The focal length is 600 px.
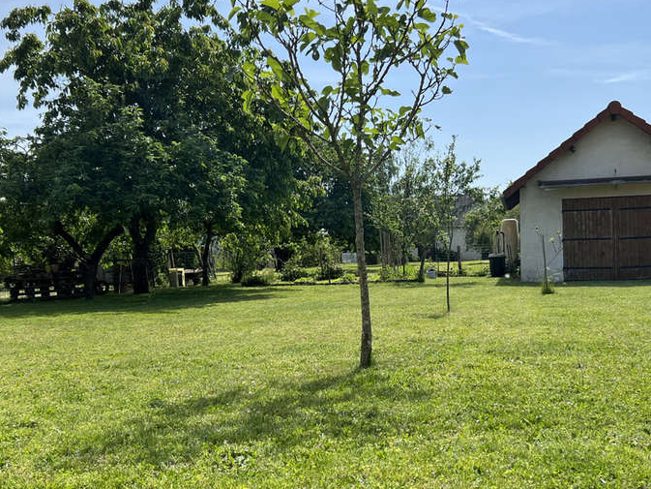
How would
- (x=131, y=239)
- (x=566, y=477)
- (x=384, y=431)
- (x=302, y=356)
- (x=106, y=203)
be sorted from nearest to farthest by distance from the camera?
(x=566, y=477) → (x=384, y=431) → (x=302, y=356) → (x=106, y=203) → (x=131, y=239)

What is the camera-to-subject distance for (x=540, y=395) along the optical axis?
4884 mm

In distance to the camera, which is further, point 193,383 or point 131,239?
point 131,239

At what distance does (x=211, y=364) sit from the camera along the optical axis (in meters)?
7.22

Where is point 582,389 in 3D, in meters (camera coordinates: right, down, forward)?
(2.21, 1.25, 5.02)

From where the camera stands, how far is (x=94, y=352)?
8.41m

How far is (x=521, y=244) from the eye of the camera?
2008 centimetres

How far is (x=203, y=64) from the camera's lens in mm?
21042

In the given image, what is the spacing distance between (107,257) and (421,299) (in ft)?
53.7

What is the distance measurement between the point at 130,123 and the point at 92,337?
9.54 meters

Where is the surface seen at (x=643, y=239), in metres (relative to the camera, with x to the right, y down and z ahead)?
(10.06, -0.14, 18.73)

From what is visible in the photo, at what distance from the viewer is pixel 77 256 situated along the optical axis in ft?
70.4

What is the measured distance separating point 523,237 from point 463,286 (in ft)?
8.31

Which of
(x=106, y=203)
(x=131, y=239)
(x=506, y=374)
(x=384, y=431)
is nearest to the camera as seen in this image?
(x=384, y=431)

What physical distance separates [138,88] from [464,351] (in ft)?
55.8

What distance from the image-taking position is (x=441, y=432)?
4142 millimetres

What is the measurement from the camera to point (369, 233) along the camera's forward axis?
38.9 meters

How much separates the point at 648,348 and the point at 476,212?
28975 millimetres

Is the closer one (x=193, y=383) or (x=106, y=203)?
(x=193, y=383)

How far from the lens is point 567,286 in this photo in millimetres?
17319

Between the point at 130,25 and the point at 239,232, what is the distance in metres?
8.01

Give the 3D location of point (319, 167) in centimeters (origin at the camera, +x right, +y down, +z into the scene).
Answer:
(-32, -457, 3600)

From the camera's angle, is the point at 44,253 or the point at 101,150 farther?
the point at 44,253
